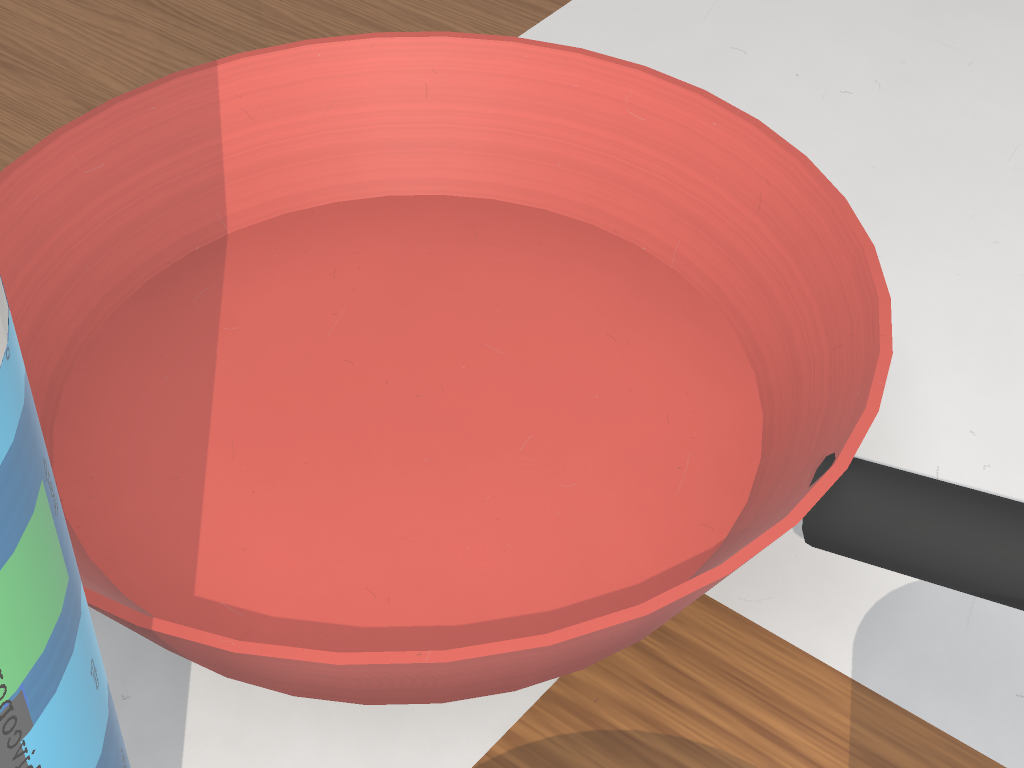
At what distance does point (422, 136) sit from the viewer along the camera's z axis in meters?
0.503

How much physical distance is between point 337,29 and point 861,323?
155.2cm

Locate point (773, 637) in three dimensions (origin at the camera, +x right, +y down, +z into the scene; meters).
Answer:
(0.061, 0.059, 0.385)

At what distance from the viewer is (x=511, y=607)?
386 mm

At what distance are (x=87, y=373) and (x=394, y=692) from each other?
145mm

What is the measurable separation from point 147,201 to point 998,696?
268 millimetres

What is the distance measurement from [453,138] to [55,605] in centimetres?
28.1

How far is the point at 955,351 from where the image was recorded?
460 mm

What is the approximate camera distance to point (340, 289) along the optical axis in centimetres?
47.3

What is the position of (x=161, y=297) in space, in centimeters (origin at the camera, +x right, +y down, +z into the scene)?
(-10.0, -2.5, 47.0)

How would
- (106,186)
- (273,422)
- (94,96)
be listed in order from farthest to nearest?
(94,96) > (106,186) > (273,422)

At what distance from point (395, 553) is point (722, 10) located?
0.286m

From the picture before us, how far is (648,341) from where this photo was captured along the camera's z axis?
17.97 inches

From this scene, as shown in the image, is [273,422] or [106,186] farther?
[106,186]

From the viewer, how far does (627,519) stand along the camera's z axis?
407mm

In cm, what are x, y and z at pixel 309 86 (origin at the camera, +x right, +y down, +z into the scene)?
(-6.1, -8.9, 49.6)

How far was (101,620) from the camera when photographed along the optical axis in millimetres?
389

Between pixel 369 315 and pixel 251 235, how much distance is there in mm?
53

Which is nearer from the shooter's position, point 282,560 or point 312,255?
point 282,560

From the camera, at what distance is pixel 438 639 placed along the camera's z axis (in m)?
0.379

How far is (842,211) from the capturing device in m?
0.432

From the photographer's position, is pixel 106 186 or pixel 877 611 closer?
pixel 877 611

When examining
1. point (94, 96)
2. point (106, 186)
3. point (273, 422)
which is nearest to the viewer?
point (273, 422)
